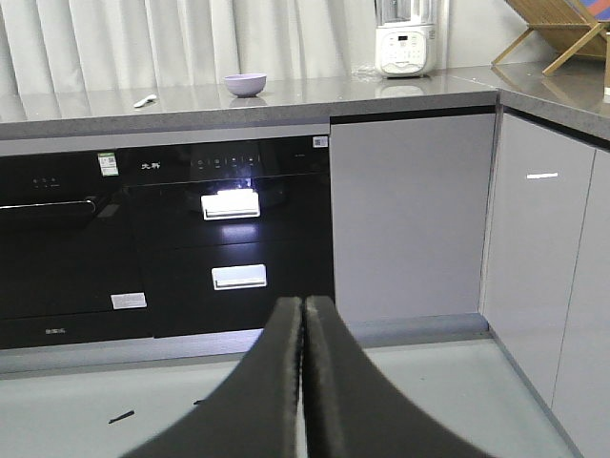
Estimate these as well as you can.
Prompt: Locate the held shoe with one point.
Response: can't see any held shoe

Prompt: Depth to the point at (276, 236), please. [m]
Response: 1.43 meters

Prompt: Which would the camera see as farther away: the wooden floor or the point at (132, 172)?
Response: no wooden floor in this image

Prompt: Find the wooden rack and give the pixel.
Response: (559, 30)

